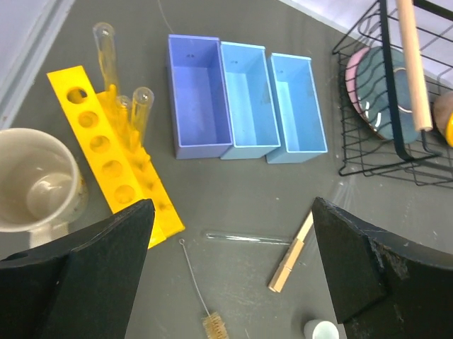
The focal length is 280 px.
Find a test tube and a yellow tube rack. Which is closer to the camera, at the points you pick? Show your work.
Test tube: at (102, 31), depth ≈ 24.1 cm
Yellow tube rack: at (124, 173), depth ≈ 31.3 cm
Comparison: 24.1 < 31.3
Closer: test tube
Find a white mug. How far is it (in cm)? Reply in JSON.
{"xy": [43, 187], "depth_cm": 35.5}
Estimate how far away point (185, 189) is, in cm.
42.3
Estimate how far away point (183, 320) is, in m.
0.380
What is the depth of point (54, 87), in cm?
30.9
